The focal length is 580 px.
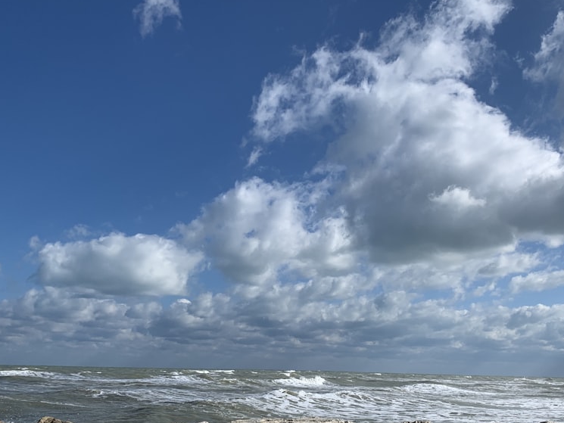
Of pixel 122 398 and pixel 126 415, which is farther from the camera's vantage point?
pixel 122 398

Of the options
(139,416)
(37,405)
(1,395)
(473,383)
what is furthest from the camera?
(473,383)

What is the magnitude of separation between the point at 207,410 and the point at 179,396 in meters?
5.43

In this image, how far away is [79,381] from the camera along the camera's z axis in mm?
31706

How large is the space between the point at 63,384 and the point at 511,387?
95.5 ft

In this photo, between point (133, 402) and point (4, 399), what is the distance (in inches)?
161

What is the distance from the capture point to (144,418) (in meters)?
13.9

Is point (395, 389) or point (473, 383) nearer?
point (395, 389)

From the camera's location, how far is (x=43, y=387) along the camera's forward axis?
2583 cm

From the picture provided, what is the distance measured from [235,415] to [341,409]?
4.09 m

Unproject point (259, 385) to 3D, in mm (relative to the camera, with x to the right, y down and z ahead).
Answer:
(-1211, 9325, 30425)

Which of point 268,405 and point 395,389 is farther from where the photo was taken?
point 395,389

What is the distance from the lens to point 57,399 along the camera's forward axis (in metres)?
19.1

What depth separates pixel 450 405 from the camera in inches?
815

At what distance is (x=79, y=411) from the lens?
637 inches

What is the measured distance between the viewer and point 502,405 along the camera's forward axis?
21166mm

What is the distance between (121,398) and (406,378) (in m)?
38.0

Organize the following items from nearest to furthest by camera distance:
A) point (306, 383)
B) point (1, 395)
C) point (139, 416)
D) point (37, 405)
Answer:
point (139, 416) → point (37, 405) → point (1, 395) → point (306, 383)

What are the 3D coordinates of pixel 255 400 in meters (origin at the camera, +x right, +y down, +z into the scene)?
(-0.94, 6.73, 20.17)

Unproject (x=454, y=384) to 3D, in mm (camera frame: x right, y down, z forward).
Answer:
(12465, 12559, 41026)

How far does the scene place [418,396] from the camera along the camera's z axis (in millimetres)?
24917

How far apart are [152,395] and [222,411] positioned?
251 inches

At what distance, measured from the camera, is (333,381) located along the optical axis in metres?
41.3
